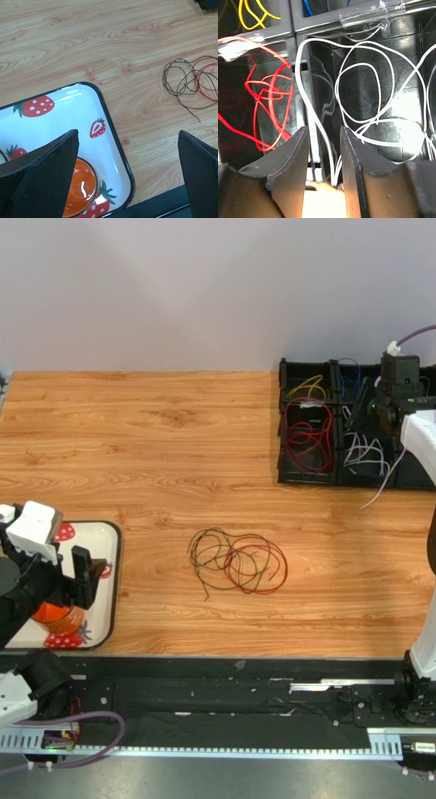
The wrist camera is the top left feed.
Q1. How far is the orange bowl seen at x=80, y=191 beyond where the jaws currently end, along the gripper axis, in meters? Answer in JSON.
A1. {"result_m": 0.012}

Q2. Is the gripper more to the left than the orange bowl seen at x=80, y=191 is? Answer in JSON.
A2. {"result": false}

